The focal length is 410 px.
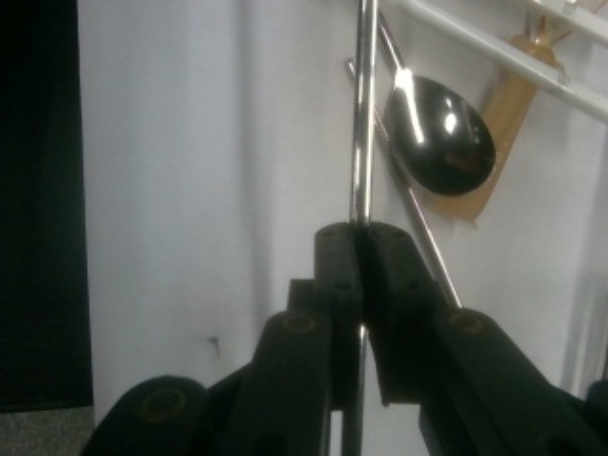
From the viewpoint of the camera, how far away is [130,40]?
0.146m

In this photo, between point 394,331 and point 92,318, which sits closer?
point 394,331

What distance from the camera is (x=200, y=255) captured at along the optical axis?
16.2 centimetres

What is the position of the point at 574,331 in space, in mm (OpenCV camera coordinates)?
(135, 52, 198)

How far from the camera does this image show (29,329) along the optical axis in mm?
253

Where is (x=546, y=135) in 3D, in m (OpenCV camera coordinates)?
(0.108, -0.041, 0.179)

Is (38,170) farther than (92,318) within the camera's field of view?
Yes

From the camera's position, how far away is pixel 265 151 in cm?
15.9

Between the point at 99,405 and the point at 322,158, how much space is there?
0.131 m

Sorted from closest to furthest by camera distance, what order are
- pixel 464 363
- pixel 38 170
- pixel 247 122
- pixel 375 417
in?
pixel 464 363 → pixel 247 122 → pixel 375 417 → pixel 38 170

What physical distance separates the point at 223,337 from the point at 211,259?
33 millimetres

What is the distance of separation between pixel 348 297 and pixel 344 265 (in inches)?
0.44

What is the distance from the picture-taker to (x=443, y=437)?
0.204 feet

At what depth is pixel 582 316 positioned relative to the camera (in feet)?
0.649

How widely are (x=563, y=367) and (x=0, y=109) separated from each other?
0.298 metres

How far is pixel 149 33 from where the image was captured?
0.146 metres

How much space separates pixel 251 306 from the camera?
169 mm
